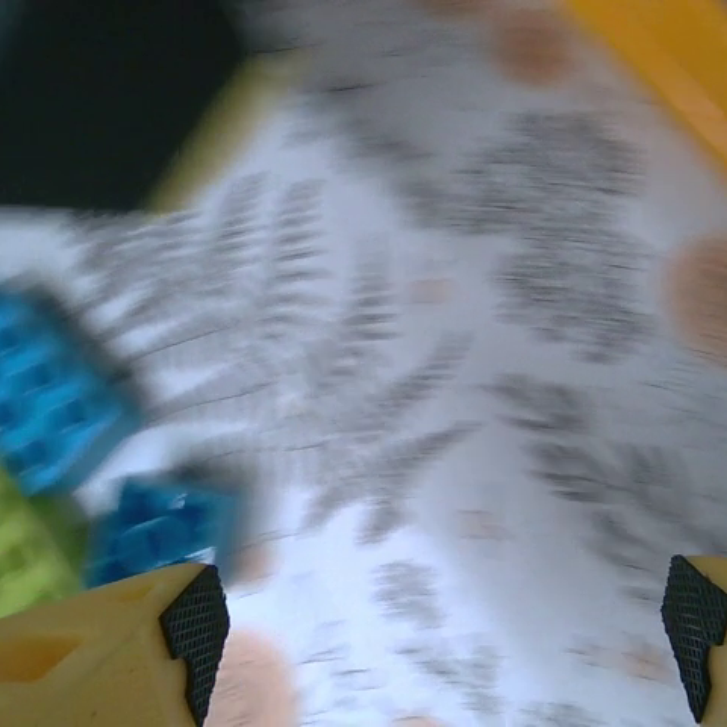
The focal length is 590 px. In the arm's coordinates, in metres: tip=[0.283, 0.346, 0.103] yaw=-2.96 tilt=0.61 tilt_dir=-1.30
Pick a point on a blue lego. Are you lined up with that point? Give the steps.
Blue lego: pixel (168, 521)
Going straight down, the gripper lands at: (460, 528)
Error right in the picture ≈ -0.084 m
Error up in the picture ≈ 0.004 m
Picture right, in the arm's axes = (cos(yaw), sin(yaw)) = (cos(-2.96), sin(-2.96)) = (-0.984, -0.181)
Picture up, in the arm's axes = (-sin(yaw), cos(yaw)) = (0.181, -0.984)
Move = error right × picture right + error up × picture up = -0.084 × (-0.984, -0.181) + 0.004 × (0.181, -0.984) = (0.083, 0.011) m
New position = tip + move = (0.283, 0.346) + (0.083, 0.011) = (0.366, 0.357) m
Length of the move = √(0.083² + 0.011²) = 0.084 m
Lined up (within 0.02 m)? 0.084 ≥ 0.02, so no
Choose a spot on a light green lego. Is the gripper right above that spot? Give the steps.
Light green lego: pixel (6, 561)
Going straight down, the gripper lands at: (460, 528)
Error right in the picture ≈ -0.131 m
Error up in the picture ≈ -0.006 m
Picture right, in the arm's axes = (cos(yaw), sin(yaw)) = (cos(-2.96), sin(-2.96)) = (-0.984, -0.181)
Picture up, in the arm's axes = (-sin(yaw), cos(yaw)) = (0.181, -0.984)
Move = error right × picture right + error up × picture up = -0.131 × (-0.984, -0.181) + (-0.006) × (0.181, -0.984) = (0.128, 0.030) m
New position = tip + move = (0.283, 0.346) + (0.128, 0.030) = (0.411, 0.376) m
Length of the move = √(0.128² + 0.030²) = 0.131 m
Lined up (within 0.02 m)? 0.131 ≥ 0.02, so no
